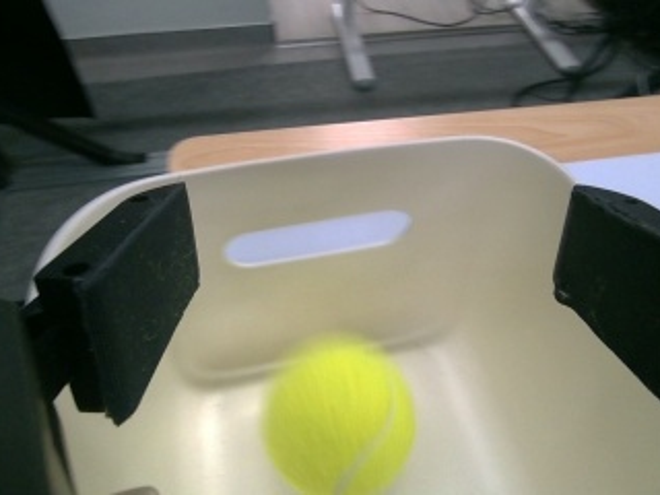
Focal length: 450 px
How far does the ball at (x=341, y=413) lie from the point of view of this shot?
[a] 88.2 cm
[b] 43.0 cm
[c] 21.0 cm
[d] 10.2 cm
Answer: c
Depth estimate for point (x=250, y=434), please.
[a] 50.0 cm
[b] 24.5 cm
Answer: b
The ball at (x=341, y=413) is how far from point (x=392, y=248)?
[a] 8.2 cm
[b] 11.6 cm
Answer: a
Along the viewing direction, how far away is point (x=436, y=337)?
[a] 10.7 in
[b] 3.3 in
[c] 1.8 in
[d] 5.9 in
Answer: a
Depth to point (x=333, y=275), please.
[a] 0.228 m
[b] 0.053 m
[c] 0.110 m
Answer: a
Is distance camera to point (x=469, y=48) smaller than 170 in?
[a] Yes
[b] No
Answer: a
